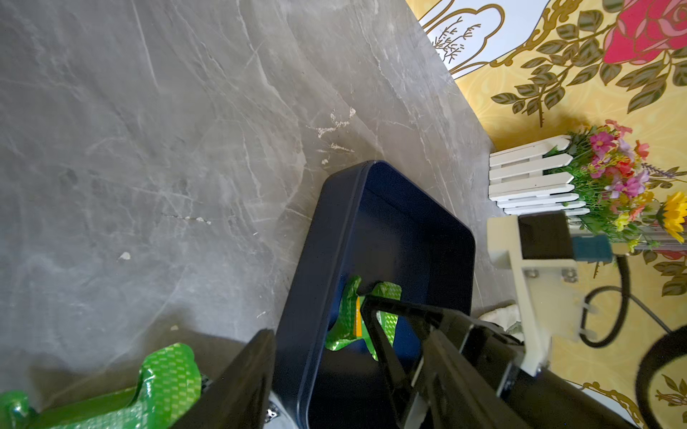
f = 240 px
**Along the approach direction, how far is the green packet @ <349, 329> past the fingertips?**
0.08 metres

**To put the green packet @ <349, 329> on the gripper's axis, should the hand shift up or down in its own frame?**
down

